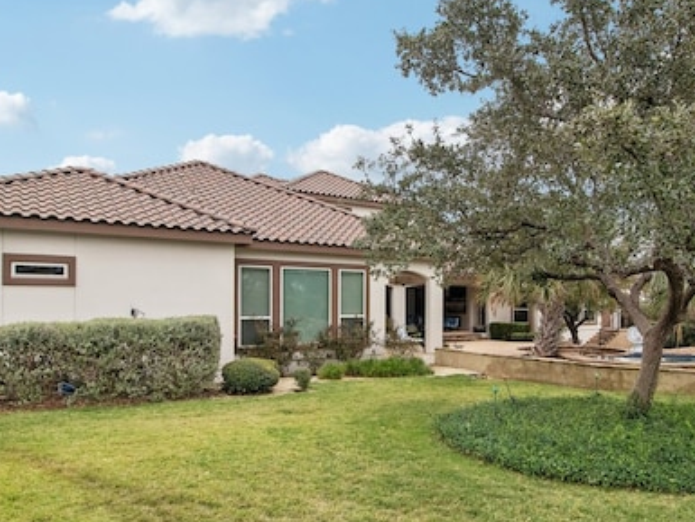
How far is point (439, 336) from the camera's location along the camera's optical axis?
19697 millimetres

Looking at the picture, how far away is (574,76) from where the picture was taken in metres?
7.04

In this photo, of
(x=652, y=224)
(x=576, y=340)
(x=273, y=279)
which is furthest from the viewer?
(x=576, y=340)

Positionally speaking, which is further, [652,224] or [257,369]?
[257,369]

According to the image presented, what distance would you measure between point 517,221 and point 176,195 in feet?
39.7

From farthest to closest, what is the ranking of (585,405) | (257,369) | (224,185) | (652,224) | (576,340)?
1. (576,340)
2. (224,185)
3. (257,369)
4. (585,405)
5. (652,224)

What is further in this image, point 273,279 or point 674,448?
point 273,279

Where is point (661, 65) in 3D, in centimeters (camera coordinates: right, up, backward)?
(349, 217, -656)

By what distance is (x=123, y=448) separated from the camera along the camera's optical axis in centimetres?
796

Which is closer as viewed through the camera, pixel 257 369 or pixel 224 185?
pixel 257 369

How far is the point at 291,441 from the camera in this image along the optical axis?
8.17 meters

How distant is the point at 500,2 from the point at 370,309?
35.2ft

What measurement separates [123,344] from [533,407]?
23.3ft

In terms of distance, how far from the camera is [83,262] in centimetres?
1346

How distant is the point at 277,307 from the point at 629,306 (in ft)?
32.3

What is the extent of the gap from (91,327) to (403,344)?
8.91 metres

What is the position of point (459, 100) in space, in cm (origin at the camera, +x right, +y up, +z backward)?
(171, 241, -926)

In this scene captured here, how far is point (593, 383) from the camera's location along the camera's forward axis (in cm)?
1292

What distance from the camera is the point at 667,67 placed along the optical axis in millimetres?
6535

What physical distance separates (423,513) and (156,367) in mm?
7419

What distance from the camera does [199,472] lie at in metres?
6.86

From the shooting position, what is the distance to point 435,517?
519cm

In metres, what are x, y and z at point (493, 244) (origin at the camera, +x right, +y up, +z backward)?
(2.13, 0.23, -8.68)
